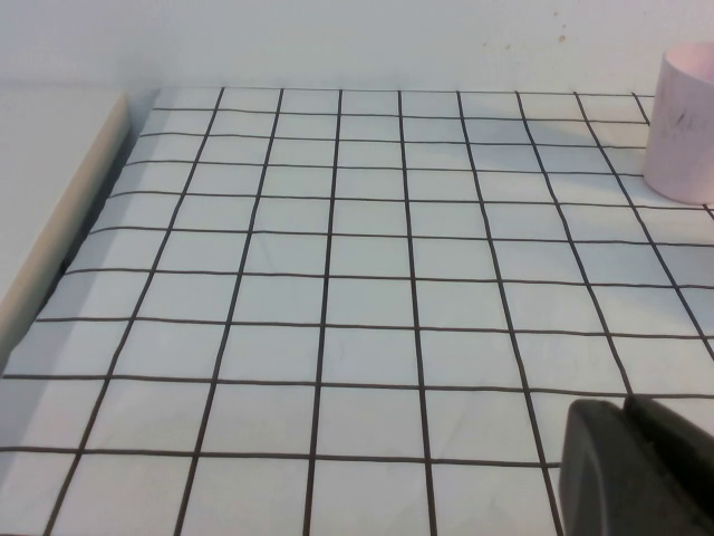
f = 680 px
From where the picture was taken, the spot at pixel x=191, y=294 is about 15 in away.
The distance between the camera and the spot at pixel x=119, y=501 comes out to 11 in.
From where the picture was taken, the spot at pixel x=312, y=258 is about 16 in away.
For the spot at pixel x=693, y=233 versus the spot at pixel x=486, y=21, the deeper object is the spot at pixel x=486, y=21.
Comparing how far the spot at pixel x=177, y=105 and the spot at pixel x=137, y=182 are from the camera, the farther is the spot at pixel x=177, y=105.
